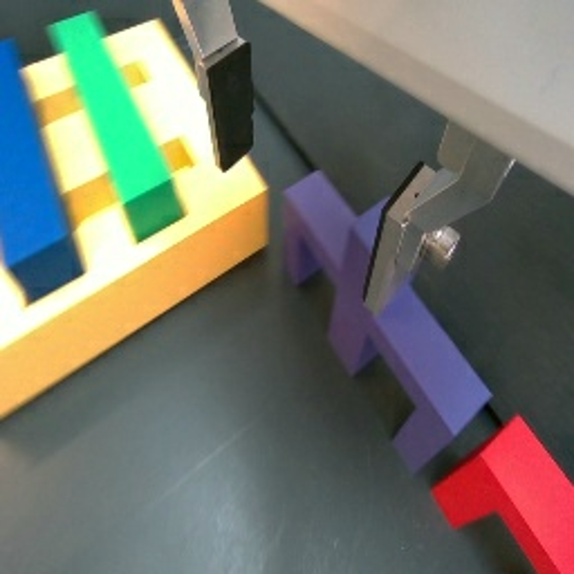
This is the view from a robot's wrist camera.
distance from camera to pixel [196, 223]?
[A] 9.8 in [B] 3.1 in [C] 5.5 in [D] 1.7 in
A
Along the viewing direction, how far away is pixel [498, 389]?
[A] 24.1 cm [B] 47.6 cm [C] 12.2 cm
A
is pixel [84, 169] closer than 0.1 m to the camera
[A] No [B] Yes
A
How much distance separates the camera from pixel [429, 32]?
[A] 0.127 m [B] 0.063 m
B
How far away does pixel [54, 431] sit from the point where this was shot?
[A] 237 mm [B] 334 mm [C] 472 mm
A
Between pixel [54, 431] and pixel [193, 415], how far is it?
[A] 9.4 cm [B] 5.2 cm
A
